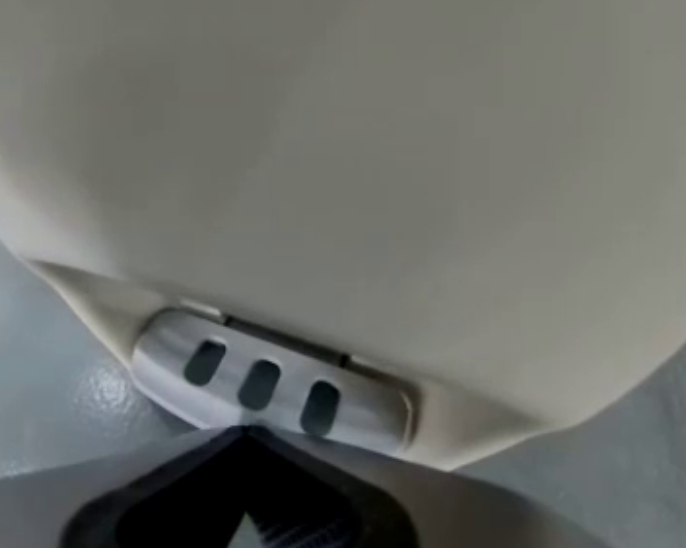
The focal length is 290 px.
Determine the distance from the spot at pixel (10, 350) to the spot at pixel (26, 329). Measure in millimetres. 18 millimetres.
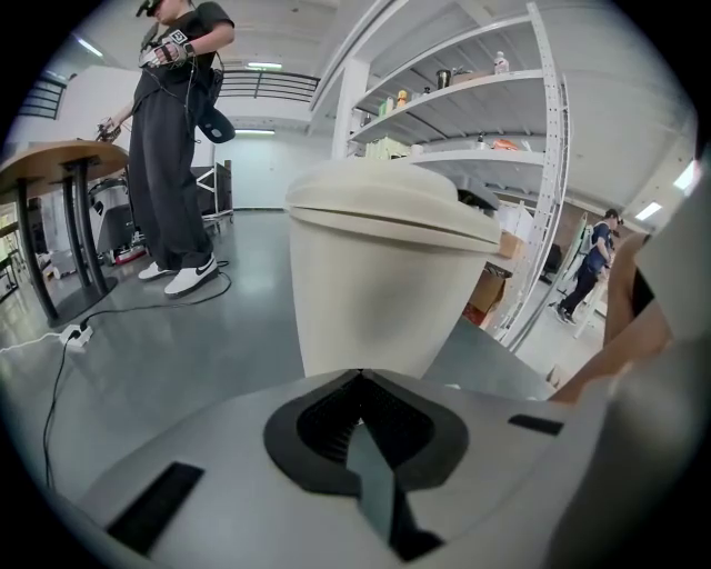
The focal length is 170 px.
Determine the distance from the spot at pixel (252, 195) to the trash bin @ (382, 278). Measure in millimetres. 5119 millimetres.
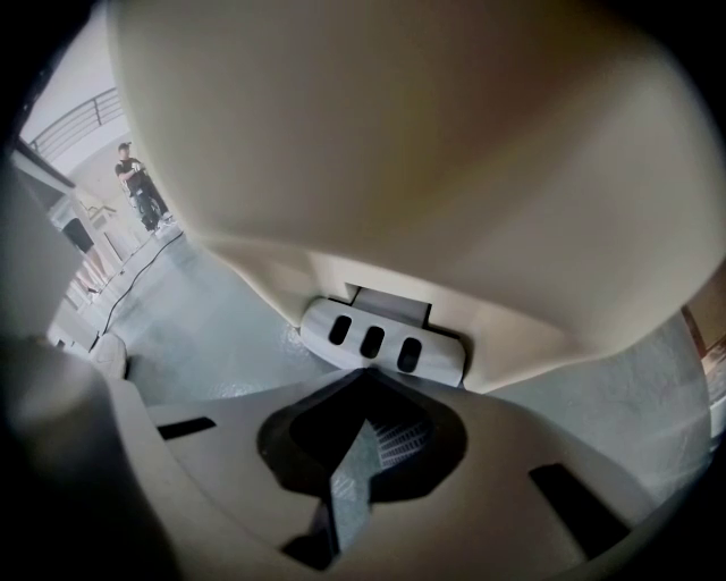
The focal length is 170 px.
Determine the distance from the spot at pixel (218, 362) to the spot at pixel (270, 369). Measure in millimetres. 66 millimetres.
